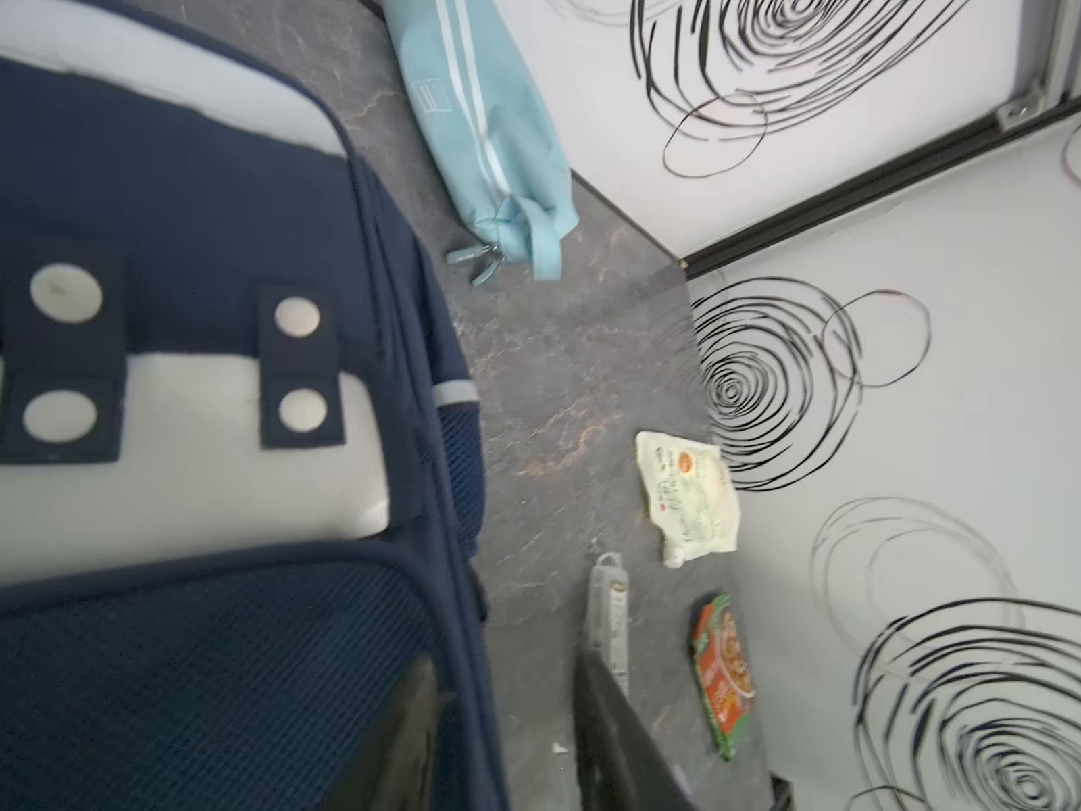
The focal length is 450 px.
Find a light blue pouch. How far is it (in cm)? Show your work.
Pixel: (473, 94)
Edges: (430, 150), (550, 119)
Span in the image = sqrt((550 - 430)^2 + (150 - 119)^2) = 124 px
Real span: about 10.1 cm
Depth = focal length * real span / span in the image = 450 * 10.1 / 124 = 36.7 cm
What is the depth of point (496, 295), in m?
0.386
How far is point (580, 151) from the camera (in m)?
0.545
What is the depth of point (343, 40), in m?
0.323
